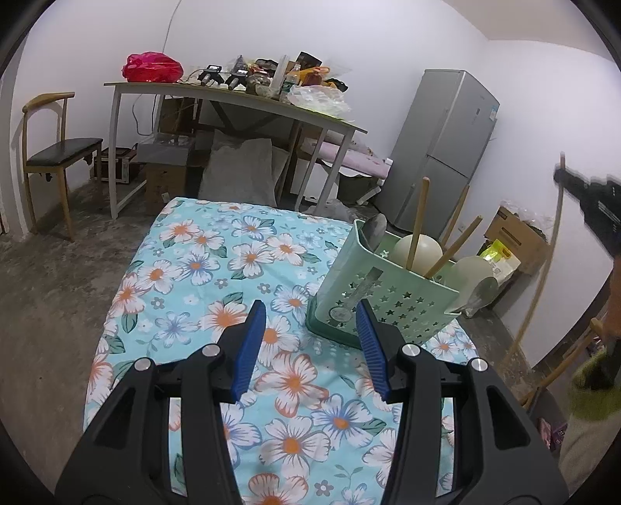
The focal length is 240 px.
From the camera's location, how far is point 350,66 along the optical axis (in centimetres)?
155.7

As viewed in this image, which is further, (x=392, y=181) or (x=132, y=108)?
(x=392, y=181)

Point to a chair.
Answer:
(54,155)

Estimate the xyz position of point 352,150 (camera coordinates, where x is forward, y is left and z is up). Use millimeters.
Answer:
(2000, -366, 866)

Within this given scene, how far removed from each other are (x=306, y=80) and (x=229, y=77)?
460mm

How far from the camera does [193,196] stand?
1.32 metres

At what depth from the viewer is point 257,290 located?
307mm

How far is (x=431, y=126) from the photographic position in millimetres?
1713

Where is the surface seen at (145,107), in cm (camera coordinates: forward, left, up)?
(137.8, 140.3, 117.9)

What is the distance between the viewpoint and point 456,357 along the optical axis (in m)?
0.32

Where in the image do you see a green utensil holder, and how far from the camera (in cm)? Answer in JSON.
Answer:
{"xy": [384, 295], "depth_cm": 24.0}

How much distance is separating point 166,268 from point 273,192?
135.9 cm

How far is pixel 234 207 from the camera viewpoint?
458 mm

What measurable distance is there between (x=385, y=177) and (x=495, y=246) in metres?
1.17

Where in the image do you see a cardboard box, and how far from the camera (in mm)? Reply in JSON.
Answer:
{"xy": [516, 237], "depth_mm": 1214}

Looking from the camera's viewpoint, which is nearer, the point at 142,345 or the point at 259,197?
the point at 142,345

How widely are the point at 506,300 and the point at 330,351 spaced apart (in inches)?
78.32

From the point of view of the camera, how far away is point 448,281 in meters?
0.28

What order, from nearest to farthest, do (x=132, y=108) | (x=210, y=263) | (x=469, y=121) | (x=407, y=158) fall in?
(x=210, y=263) → (x=132, y=108) → (x=469, y=121) → (x=407, y=158)

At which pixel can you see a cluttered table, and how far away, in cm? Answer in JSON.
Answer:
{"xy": [233, 93], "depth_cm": 74.3}

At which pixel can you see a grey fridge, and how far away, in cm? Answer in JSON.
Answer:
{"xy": [446, 148], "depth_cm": 168.5}

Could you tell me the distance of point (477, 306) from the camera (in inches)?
9.88

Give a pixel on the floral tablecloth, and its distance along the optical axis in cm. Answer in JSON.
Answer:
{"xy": [217, 272], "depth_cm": 31.1}
